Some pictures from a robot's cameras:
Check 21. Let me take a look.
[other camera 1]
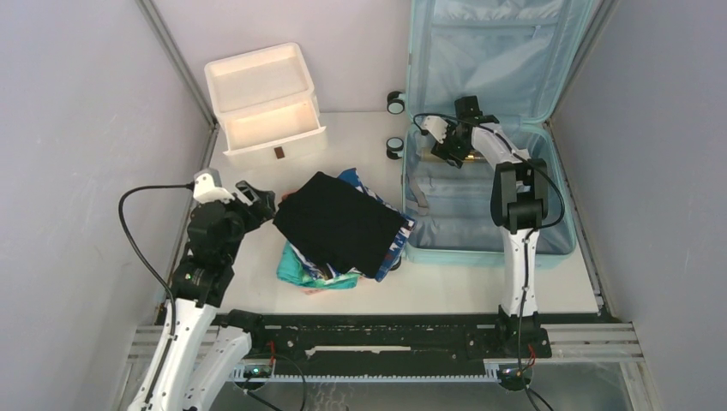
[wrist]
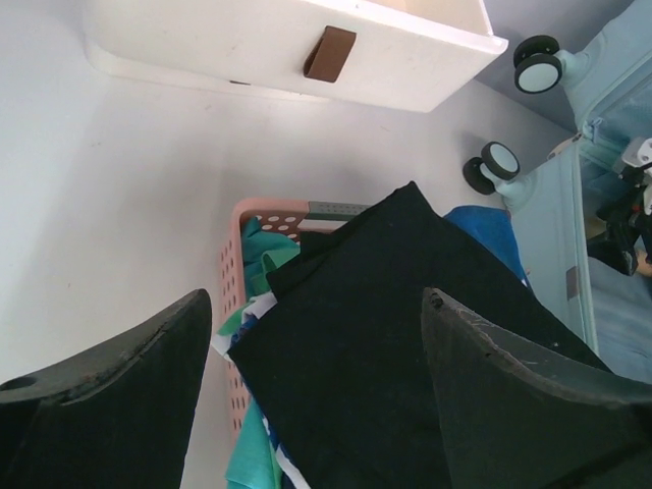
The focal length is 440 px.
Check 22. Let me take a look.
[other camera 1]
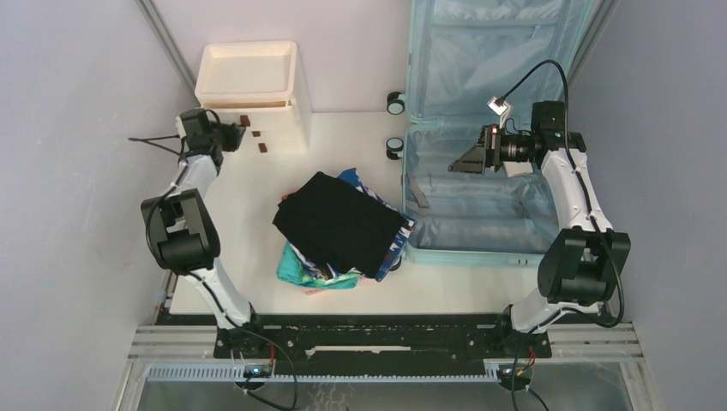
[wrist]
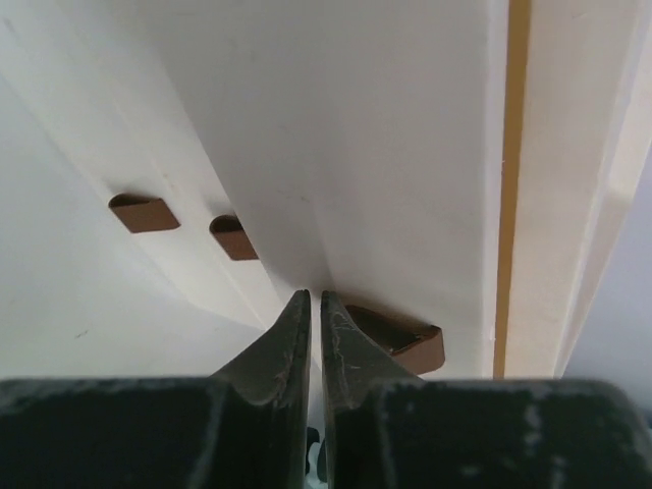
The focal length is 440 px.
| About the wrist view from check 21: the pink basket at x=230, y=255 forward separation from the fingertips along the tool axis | 127 mm |
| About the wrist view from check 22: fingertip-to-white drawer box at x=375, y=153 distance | 61 mm |
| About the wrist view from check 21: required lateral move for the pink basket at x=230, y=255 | left |
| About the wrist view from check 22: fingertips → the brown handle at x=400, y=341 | 32 mm |
